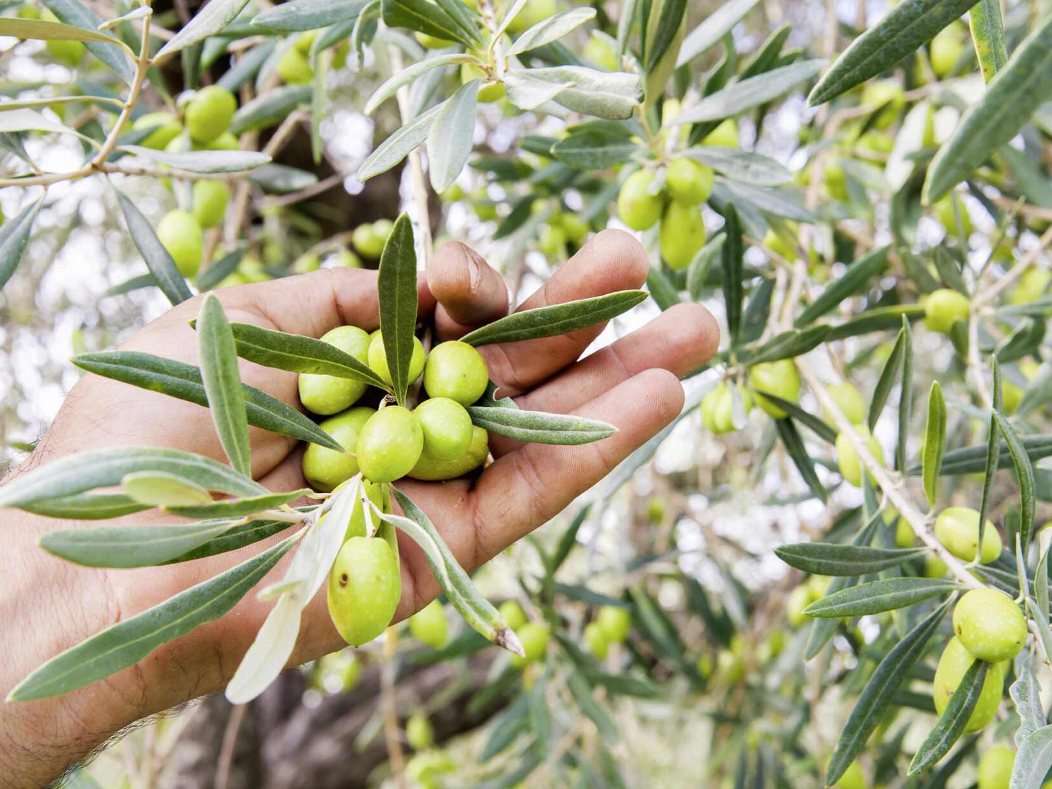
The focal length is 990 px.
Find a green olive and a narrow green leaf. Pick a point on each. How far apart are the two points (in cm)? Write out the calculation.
Green olive: pixel (364, 588), depth ≈ 20.8 cm
Narrow green leaf: pixel (146, 630), depth ≈ 20.5 cm
Offset across the image ≈ 4.5 cm
Depth offset = 20.8 − 20.5 = 0.3 cm
Straight-line distance = √(offset across the image² + depth offset²) = √(4.5² + 0.3²) = 4.5 cm
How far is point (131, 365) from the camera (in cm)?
21.6
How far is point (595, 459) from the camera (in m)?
0.31
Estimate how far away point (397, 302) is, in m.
0.24
